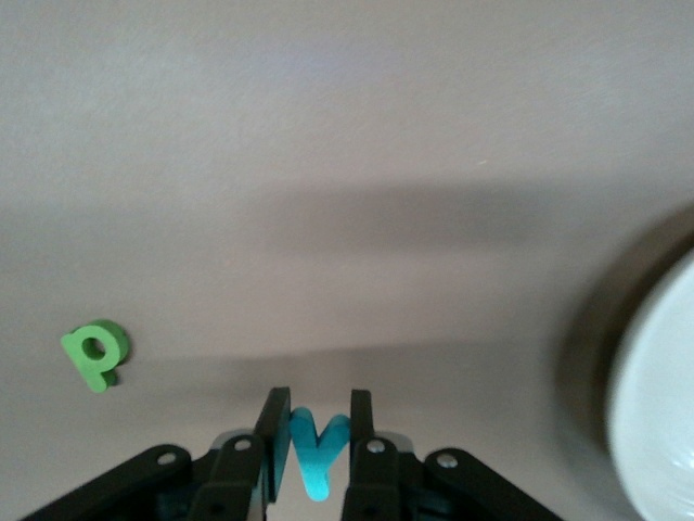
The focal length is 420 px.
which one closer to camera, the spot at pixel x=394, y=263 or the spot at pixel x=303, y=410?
The spot at pixel x=303, y=410

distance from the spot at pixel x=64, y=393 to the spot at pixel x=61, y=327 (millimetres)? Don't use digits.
Thirty-six millimetres

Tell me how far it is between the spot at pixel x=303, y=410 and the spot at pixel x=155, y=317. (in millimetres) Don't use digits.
Ninety millimetres

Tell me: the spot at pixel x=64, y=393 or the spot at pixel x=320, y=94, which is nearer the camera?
The spot at pixel x=320, y=94

